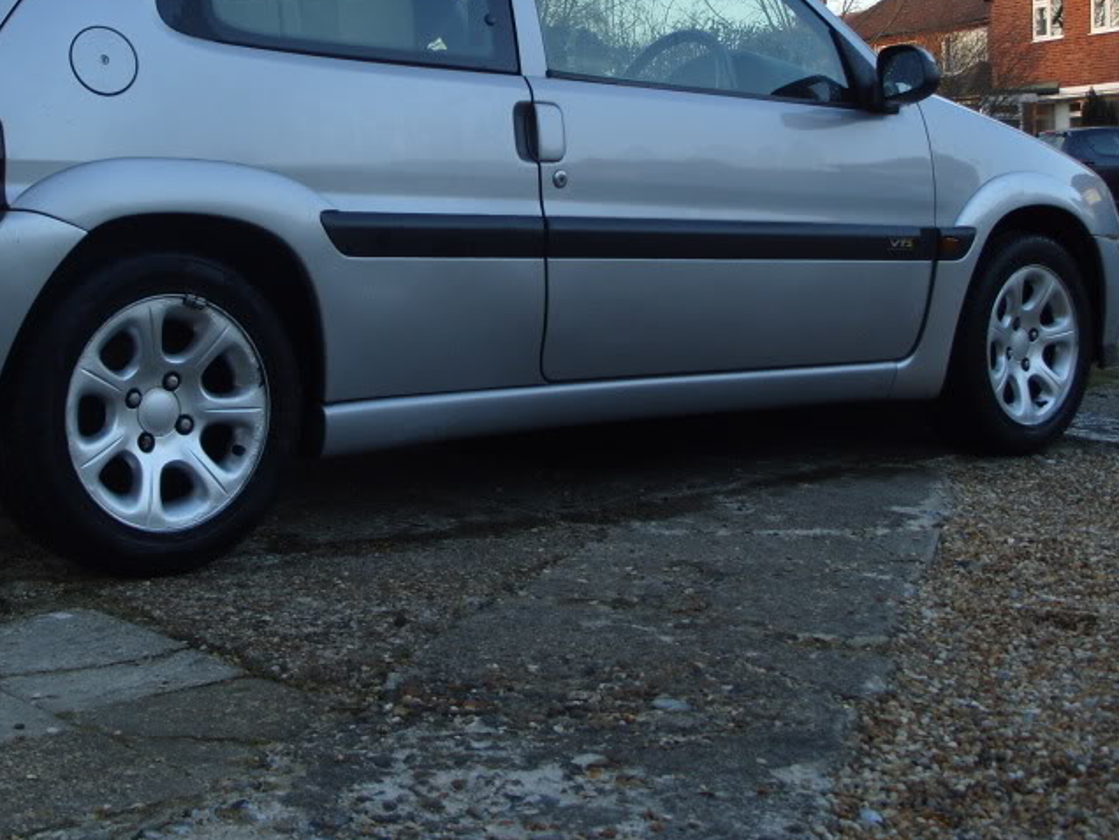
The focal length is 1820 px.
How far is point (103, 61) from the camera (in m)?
2.887
